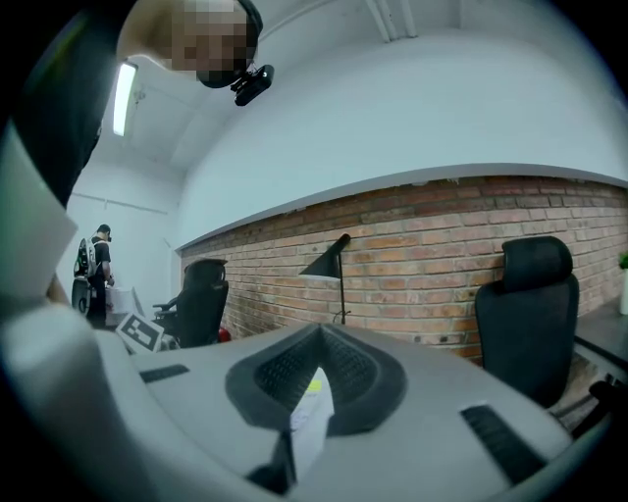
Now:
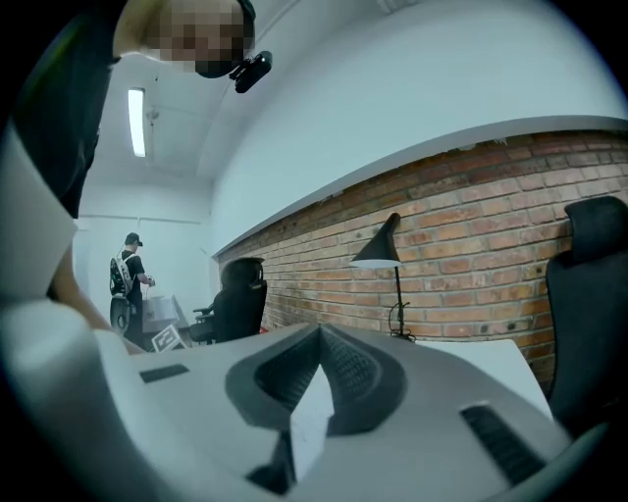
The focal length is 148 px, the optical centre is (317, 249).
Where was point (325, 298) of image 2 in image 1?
[281, 302]
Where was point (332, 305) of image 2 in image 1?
[287, 309]
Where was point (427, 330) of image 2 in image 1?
hidden
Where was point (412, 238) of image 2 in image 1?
[358, 257]
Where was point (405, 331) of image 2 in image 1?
hidden
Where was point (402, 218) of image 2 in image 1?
[352, 238]
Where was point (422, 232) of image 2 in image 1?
[367, 253]
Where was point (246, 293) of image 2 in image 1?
[208, 293]
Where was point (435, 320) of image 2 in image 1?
[373, 327]
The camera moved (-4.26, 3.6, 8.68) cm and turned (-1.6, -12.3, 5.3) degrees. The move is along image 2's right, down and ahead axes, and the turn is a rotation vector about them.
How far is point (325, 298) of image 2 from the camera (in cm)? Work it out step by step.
Match in image 1: (281, 302)
Lens distortion: small
Corrected for the turn = (281, 302) rotated by (1.6, 12.3, -5.3) degrees = (318, 298)
Shift in x = 318 - 325 = -7 px, too small to triangulate
Estimated depth ≈ 79.7 cm
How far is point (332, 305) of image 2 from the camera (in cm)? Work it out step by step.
Match in image 1: (287, 309)
Lens distortion: small
Corrected for the turn = (287, 309) rotated by (1.6, 12.3, -5.3) degrees = (325, 304)
Shift in x = 325 - 332 = -7 px, too small to triangulate
Estimated depth ≈ 76.2 cm
